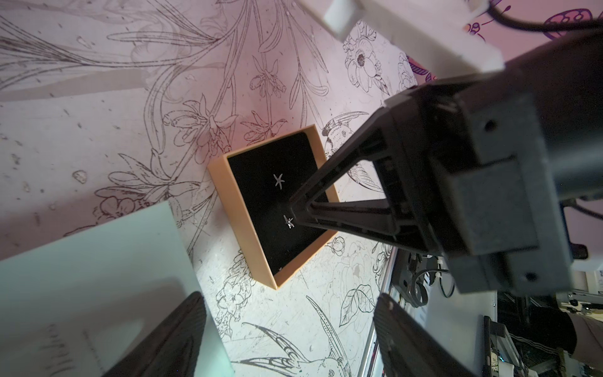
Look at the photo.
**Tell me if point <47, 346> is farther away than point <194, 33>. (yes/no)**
No.

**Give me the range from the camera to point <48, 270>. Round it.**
Approximately 8 cm.

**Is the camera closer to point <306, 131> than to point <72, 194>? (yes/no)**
No.

